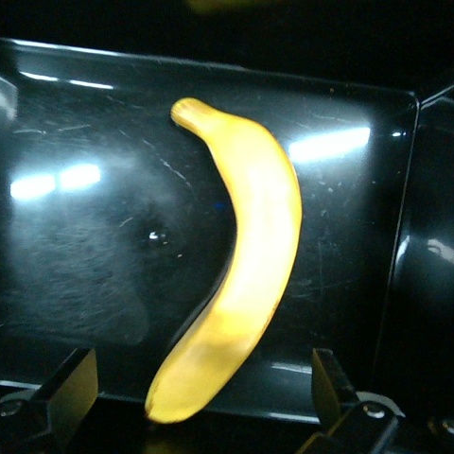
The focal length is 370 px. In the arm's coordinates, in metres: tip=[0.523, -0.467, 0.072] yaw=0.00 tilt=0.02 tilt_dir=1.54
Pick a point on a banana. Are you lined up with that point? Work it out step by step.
Banana: pixel (256, 170)
Going straight down, the gripper lands at: (208, 342)
Gap right in the picture ≈ 0.027 m
Gap up in the picture ≈ 0.092 m
Picture right, in the arm's axes = (cos(yaw), sin(yaw)) = (cos(0.00), sin(0.00)) = (1.000, 0.000)
Picture up, in the arm's axes = (-sin(yaw), cos(yaw)) = (0.000, 1.000)
Move = gap right × picture right + gap up × picture up = 0.027 × (1.000, 0.000) + 0.092 × (0.000, 1.000) = (0.027, 0.092) m
New position = tip + move = (0.523, -0.467) + (0.027, 0.092) = (0.550, -0.375) m
Length of the move = √(0.027² + 0.092²) = 0.096 m
Lined up (within 0.02 m)? 0.096 ≥ 0.02, so no
